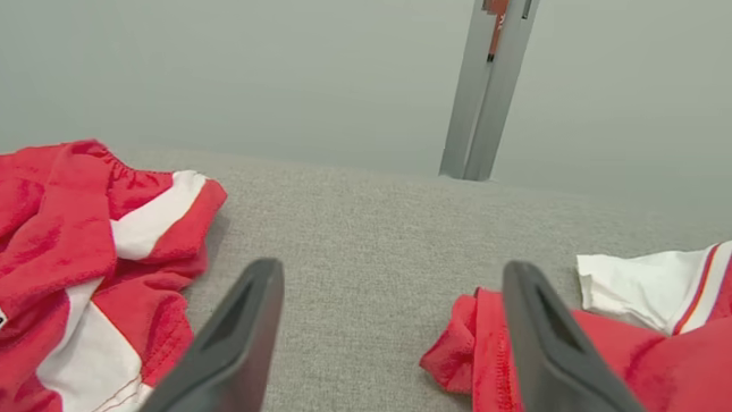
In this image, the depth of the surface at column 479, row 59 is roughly 28.7 in.
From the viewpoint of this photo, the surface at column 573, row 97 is 29.6 in away.
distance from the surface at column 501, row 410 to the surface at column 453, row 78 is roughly 23.0 in
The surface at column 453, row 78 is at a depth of 29.1 in.
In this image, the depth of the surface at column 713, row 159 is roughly 31.4 in.
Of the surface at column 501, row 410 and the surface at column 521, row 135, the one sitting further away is the surface at column 521, row 135.
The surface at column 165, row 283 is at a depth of 10.3 in.
